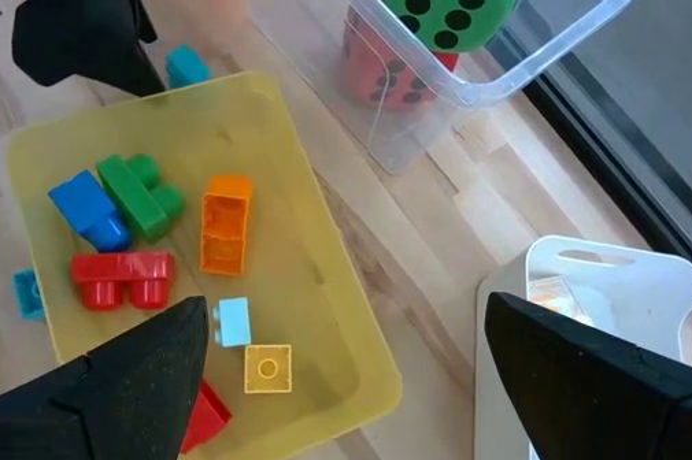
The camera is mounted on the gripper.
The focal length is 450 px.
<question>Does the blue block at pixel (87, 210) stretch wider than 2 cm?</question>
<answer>Yes.</answer>
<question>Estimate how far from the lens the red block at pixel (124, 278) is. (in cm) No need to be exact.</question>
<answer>30</answer>
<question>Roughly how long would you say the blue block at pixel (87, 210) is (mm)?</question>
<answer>59</answer>
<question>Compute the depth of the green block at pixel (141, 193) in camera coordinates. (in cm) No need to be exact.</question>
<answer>32</answer>
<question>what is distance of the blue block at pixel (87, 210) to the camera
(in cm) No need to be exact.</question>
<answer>31</answer>
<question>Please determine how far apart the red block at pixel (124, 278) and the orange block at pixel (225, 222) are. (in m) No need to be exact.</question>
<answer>0.08</answer>
